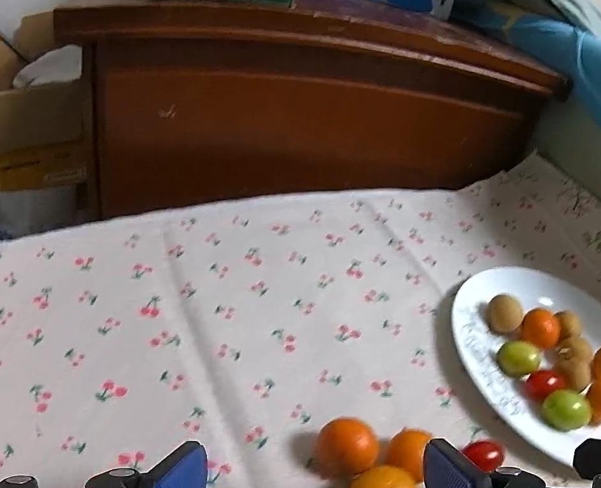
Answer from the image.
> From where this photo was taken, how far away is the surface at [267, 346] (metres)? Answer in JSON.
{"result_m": 0.283}
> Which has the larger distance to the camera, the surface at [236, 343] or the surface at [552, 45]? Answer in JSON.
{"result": "surface at [552, 45]"}
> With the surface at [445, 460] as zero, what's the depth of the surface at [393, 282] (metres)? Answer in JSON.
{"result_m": 0.238}
